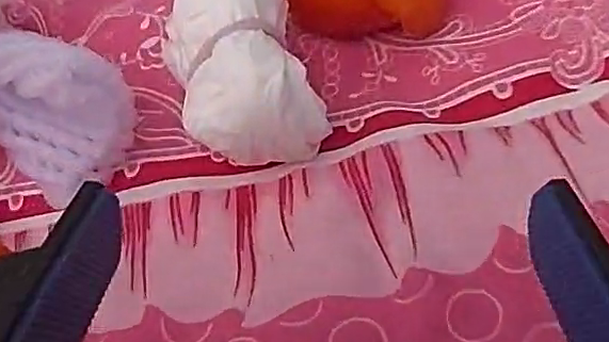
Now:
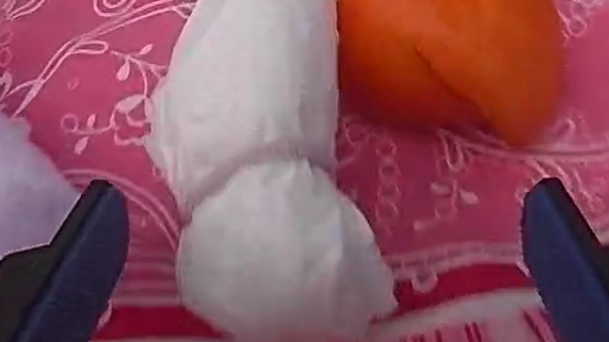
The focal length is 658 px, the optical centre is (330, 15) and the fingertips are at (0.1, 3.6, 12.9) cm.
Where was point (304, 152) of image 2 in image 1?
[260, 26]
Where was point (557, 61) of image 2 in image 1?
out of view
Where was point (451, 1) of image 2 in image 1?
out of view
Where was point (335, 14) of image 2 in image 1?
out of view
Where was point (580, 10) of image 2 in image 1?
out of view
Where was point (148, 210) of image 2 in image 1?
[165, 105]
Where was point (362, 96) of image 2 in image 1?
[309, 15]
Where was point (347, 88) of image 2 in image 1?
[295, 6]
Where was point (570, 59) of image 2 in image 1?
out of view
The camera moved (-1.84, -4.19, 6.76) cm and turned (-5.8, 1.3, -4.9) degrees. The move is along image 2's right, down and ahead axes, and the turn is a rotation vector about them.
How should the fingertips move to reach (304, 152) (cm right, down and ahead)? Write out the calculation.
In image 1: (260, 26)
Lens distortion: small
With the camera's turn undone = (260, 26) rotated by (5.8, -1.3, 4.9) degrees = (247, -47)
Parallax in y = -47 - 152 = -199 px
Pixels from centre = -47 - 15 = -62 px
Depth = (focal length * move down - pixels from centre * move ahead) / parallax = (658 * (-4.19) - (-62) * 6.76) / (-199) = (-2757.02 - (-419.12)) / (-199) = -2337.9 / (-199) = 11.7 cm
Right of the camera = (x - centre x) * depth / focal length = (304 - 330) * 11.7 / 658 = -0.5 cm
Down from the camera = (y - centre y) * depth / focal length = (152 - 15) * 11.7 / 658 = 2.4 cm
Offset = (right, down, depth) - fingertips = (-0.5, 2.4, 11.7) - (0.1, 3.6, 12.9) = (-0.6, -1.2, -1.2) cm
Would the fingertips close on that exact spot? maybe
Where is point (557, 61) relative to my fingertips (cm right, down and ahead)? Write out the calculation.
In image 1: out of view, so can't triangulate
Estimated depth ≈ 13.9 cm
Right of the camera ≈ 5.0 cm
Down from the camera ≈ 1.0 cm
Offset = (right, down, depth) - fingertips = (5.0, 1.0, 13.9) - (0.1, 3.6, 12.9) = (4.9, -2.6, 1.0) cm
Would the fingertips close on that exact spot? no
